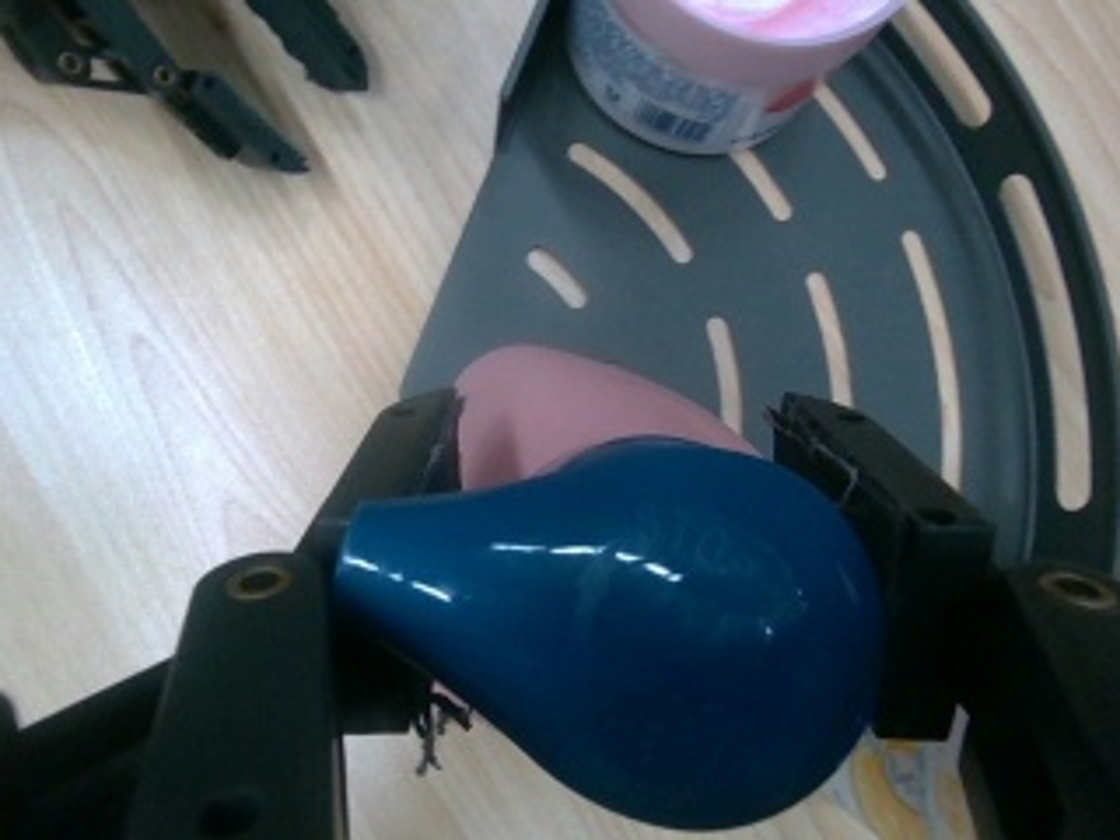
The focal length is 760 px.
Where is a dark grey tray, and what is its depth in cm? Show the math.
Location: (544, 204)
Edge pixels: (497, 144), (1106, 316)
Size in pixels = √((1106 − 497)² + (316 − 144)²) = 633 px
True size ≈ 20.2 cm
Distance from the camera = focal length × true size ÷ size in pixels = 760 × 20.2 ÷ 633 = 24.3 cm
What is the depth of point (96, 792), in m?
0.061
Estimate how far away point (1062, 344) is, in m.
0.271
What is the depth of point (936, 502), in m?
0.078
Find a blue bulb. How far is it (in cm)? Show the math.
Location: (631, 596)
Edge pixels: (503, 491), (843, 755)
Size in pixels = √((843 − 503)² + (755 − 491)²) = 430 px
True size ≈ 4.1 cm
Distance from the camera = focal length × true size ÷ size in pixels = 760 × 4.1 ÷ 430 = 7.2 cm
